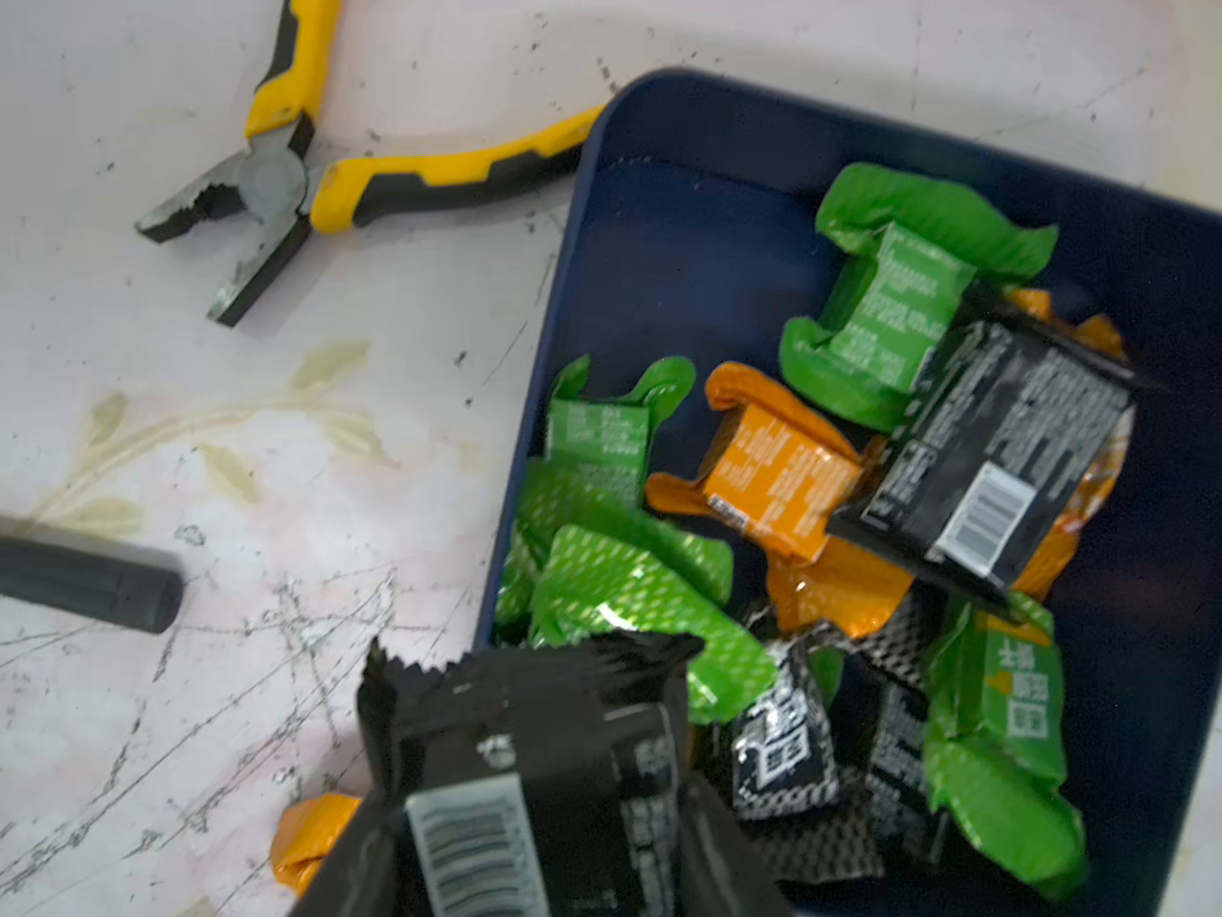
**From the camera's own point of view, is the black-gripped handle toward its left or right?**
left

**Which side edge of the image is the black packet at (1020, 402) not nearer to than the black-gripped handle, right or left?**
left

**From which side should air be blown at the black packet at (1020, 402) to move it toward the photo's middle, right or left?**
right

**If the image is revealed gradually from the bottom up, which of the black packet at (1020, 402) or the black-gripped handle appears last?**
the black packet

